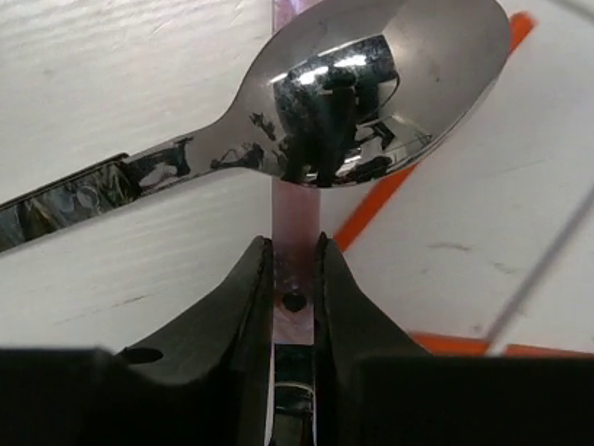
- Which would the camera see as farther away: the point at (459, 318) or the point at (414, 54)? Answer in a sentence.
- The point at (459, 318), it's more distant.
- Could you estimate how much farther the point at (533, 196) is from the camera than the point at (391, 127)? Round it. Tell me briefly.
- Just about 3 inches.
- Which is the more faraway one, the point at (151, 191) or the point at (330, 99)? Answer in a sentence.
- The point at (151, 191) is the farther one.
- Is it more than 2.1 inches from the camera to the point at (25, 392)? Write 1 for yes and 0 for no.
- 0
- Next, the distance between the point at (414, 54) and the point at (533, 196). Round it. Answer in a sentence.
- That's roughly 4 inches.
